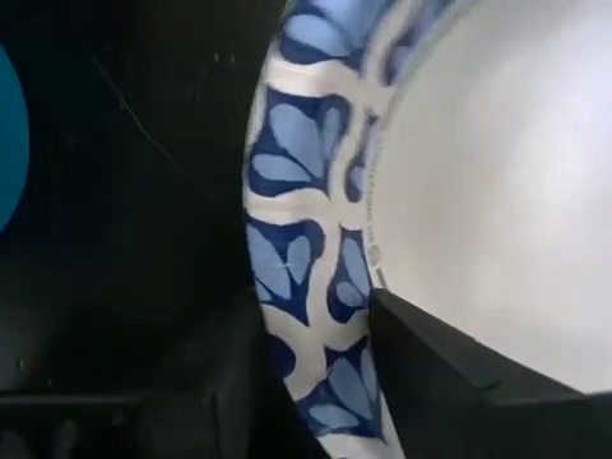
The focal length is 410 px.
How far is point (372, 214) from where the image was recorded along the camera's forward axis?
11.0cm

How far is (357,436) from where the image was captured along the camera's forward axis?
9.3 cm

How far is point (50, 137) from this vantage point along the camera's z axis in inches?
4.91

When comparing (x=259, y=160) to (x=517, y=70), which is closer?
(x=259, y=160)

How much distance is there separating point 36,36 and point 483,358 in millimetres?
146

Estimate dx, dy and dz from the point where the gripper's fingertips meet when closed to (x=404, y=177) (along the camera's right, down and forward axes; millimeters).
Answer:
(23, -34, 1)

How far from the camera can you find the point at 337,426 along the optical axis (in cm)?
9.2

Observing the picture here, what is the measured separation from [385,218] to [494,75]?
4.6 cm

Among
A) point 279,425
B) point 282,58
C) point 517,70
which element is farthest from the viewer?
point 279,425

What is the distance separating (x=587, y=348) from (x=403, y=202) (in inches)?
2.55

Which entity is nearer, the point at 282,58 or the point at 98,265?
the point at 282,58

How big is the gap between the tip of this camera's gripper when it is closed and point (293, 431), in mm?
52

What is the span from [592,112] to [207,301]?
11.9 cm

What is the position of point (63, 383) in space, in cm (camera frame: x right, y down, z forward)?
(-9.1, 5.8, 14.7)

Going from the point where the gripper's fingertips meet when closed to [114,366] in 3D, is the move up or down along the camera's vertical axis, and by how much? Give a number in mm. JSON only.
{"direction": "down", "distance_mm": 30}

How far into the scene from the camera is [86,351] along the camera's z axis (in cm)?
14.5

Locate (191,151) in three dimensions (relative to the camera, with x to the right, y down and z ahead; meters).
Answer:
(-0.035, -0.024, 0.125)

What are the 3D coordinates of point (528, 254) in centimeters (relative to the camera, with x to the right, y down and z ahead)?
(6.0, 0.7, 11.5)

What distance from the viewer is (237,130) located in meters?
0.12

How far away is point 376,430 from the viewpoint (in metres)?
0.10

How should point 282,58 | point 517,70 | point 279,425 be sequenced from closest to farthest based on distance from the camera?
point 282,58
point 517,70
point 279,425

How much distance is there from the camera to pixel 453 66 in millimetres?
108

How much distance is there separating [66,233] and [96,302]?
1.05 inches

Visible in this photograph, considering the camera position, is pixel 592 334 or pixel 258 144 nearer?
pixel 258 144

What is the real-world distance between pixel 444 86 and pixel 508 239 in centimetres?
4.4

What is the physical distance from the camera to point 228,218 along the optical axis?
126 millimetres

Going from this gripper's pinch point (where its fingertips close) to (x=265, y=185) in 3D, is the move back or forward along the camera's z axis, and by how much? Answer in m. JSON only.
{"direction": "back", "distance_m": 0.023}
